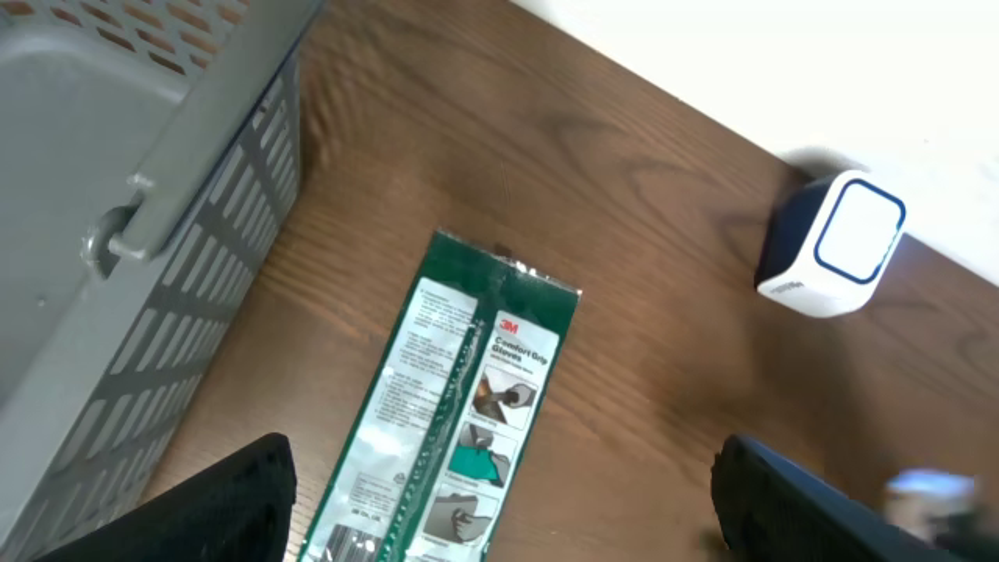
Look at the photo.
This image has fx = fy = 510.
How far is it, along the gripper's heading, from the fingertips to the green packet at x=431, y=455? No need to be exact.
Still 225mm.
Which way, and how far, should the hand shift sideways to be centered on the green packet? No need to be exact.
It's 55mm to the left.
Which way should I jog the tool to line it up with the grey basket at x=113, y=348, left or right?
Left!
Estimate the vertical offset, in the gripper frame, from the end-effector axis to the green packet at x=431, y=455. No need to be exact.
Go 224mm down.
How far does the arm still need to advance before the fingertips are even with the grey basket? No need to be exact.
43mm along the approach axis.
